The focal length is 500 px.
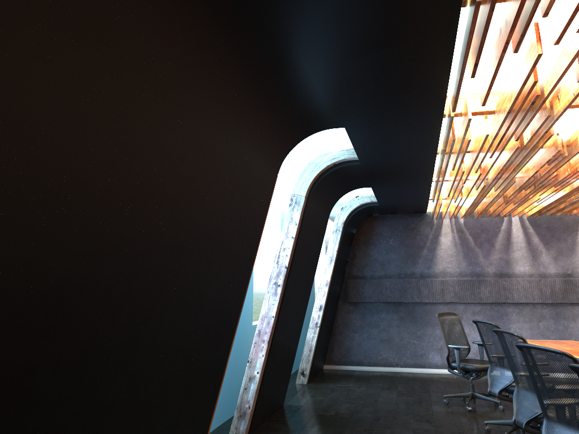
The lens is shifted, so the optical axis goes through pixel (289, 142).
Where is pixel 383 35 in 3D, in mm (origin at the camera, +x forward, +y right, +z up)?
(2936, 554, 636)

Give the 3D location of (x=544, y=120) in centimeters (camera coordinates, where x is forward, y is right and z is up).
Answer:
(408, 210, 19)

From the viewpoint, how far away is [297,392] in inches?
307

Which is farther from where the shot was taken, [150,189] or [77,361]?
[150,189]

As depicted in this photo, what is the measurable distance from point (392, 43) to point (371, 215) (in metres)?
7.69

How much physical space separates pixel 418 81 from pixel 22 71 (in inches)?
104

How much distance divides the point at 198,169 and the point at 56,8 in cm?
148

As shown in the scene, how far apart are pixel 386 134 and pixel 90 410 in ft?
11.0

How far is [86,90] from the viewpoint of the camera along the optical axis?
2.03m

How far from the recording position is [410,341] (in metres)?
9.76

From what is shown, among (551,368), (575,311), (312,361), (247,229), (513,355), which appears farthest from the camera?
(575,311)

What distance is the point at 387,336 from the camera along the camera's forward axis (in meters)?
9.88

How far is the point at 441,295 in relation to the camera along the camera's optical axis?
983 centimetres

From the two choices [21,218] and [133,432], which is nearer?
[21,218]

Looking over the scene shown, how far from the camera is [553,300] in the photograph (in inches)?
368

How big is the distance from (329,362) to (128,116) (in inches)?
357

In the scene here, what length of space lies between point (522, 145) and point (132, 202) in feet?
12.9

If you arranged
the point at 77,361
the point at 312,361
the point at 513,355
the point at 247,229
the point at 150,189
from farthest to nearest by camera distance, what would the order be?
1. the point at 312,361
2. the point at 513,355
3. the point at 247,229
4. the point at 150,189
5. the point at 77,361

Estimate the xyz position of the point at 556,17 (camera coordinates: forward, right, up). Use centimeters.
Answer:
(272, 146, 68)

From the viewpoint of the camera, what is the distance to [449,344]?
711 cm

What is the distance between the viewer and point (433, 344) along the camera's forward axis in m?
9.64

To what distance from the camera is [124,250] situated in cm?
250

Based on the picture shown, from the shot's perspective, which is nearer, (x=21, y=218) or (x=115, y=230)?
(x=21, y=218)
